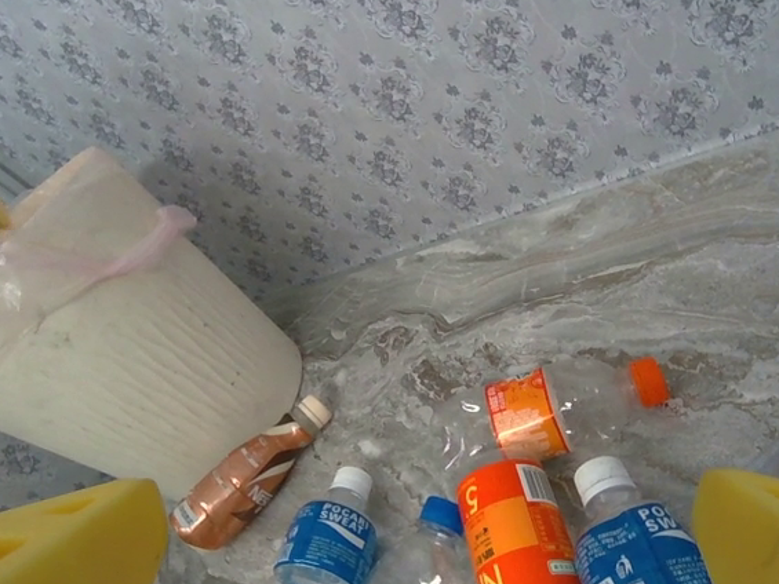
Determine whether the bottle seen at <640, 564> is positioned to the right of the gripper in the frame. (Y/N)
Y.
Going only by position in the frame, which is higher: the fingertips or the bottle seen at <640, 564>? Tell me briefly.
In the frame, the fingertips appear higher than the bottle seen at <640, 564>.
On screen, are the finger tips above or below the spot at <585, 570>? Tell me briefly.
The finger tips appear above the spot at <585, 570> in the photo.
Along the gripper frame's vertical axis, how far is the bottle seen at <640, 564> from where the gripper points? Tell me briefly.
It's 0.142 meters down.
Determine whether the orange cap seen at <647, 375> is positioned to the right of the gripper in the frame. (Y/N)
Y.
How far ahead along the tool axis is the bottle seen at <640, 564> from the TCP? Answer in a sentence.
Along where the gripper points, the separation between its tips and the bottle seen at <640, 564> is 0.098 meters.
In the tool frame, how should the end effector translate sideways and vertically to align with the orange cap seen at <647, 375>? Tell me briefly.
Go 0.140 meters right and 0.116 meters down.
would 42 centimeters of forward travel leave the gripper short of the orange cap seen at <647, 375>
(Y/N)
N.
